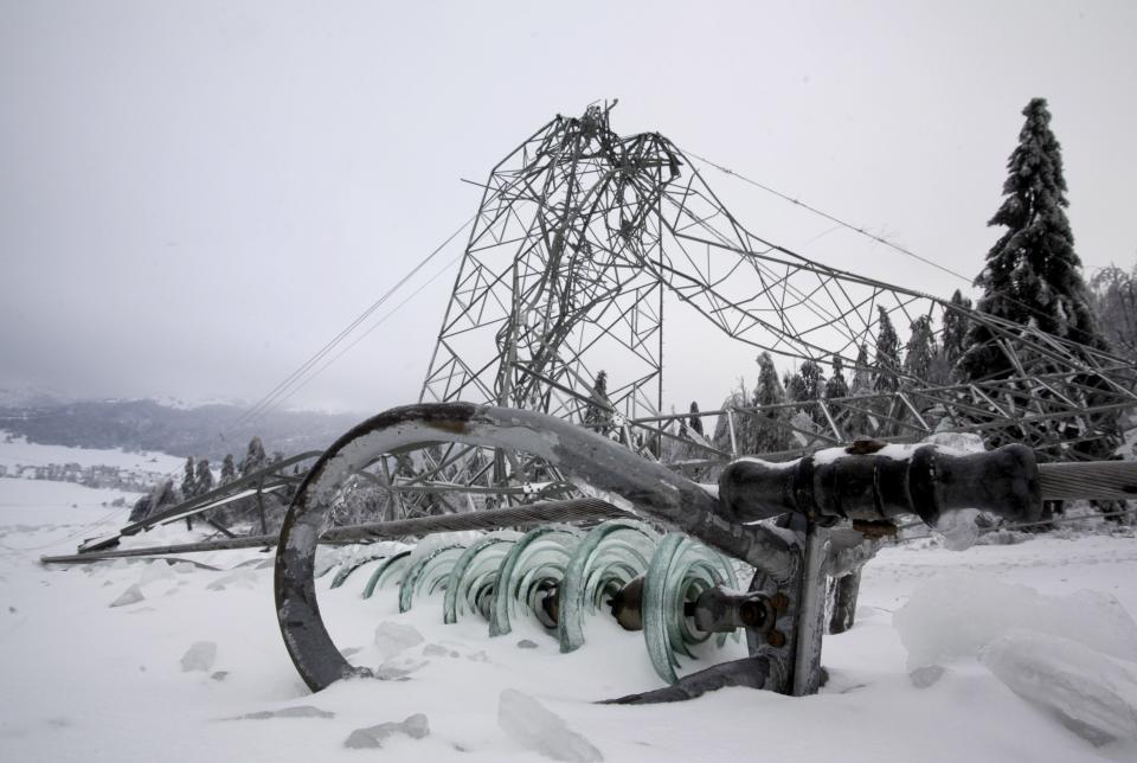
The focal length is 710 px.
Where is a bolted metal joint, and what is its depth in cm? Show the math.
Position in the image: (733, 611)
Edge pixels: (692, 610), (777, 614)
Size in pixels = √((777 − 692)² + (614 − 610)²) = 85 px
Actual size ≈ 15.6 cm
Distance from the camera = focal length × actual size ÷ size in pixels = 710 × 15.6 ÷ 85 = 130.3 cm
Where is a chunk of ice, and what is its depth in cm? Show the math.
Position in the image: (287, 713)
Edge pixels: (229, 718), (334, 713)
Size in pixels = √((334 − 229)² + (718 − 713)²) = 105 px
Actual size ≈ 15.4 cm
Distance from the camera = focal length × actual size ÷ size in pixels = 710 × 15.4 ÷ 105 = 104.1 cm
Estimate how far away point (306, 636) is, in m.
1.221
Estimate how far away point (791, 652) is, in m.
1.226
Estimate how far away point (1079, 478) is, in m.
1.103
